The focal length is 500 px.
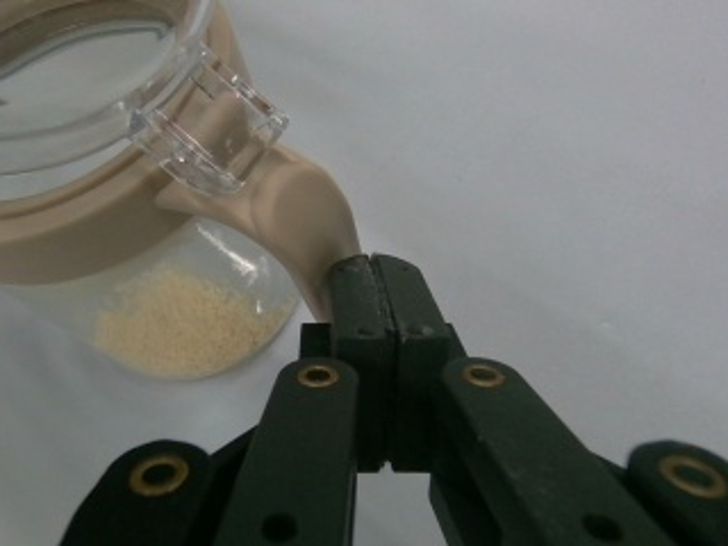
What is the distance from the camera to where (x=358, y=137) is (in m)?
0.202

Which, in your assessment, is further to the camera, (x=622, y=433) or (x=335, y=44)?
(x=335, y=44)

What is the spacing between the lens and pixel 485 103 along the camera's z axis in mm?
203

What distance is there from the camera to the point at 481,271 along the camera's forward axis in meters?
0.169

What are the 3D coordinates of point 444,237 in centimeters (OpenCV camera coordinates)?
(2.8, -1.2, 17.7)

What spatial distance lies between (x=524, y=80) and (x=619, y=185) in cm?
6.0

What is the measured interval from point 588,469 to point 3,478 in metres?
0.180

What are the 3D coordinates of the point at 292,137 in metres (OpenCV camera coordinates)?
(-0.030, -0.057, 0.207)

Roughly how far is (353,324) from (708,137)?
0.173 meters

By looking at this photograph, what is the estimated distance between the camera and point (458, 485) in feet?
0.228

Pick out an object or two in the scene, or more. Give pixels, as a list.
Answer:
- jar [169, 308]

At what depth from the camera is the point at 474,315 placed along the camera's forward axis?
0.532ft

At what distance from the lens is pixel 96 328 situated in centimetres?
17.3

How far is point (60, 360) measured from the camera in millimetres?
171

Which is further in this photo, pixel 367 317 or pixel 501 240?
pixel 501 240

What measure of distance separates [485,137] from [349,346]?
14.5cm

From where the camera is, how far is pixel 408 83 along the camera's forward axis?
8.40 inches

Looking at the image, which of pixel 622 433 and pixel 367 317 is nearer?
pixel 367 317
